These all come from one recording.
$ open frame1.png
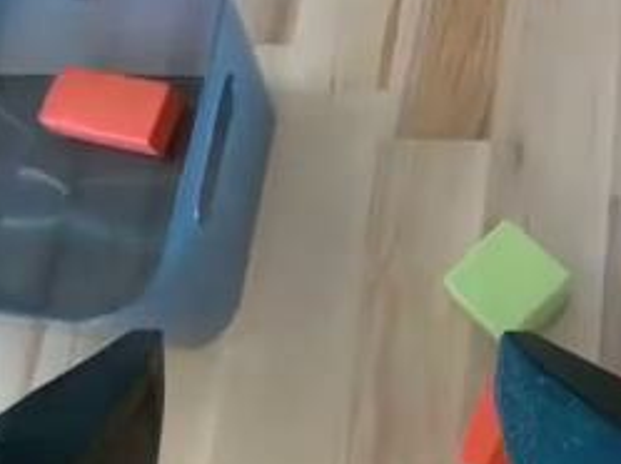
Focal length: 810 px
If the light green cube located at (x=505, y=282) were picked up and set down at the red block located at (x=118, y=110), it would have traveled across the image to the left.
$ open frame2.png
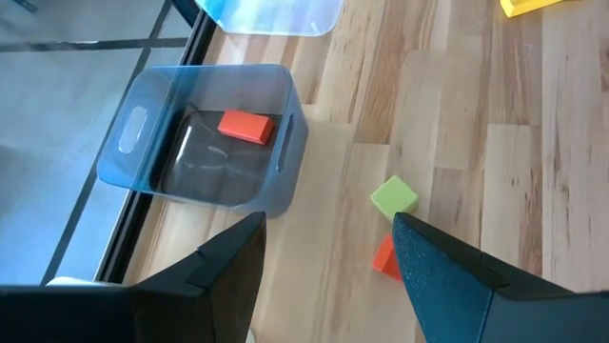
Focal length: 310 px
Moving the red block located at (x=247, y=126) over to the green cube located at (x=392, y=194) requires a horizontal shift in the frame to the right.
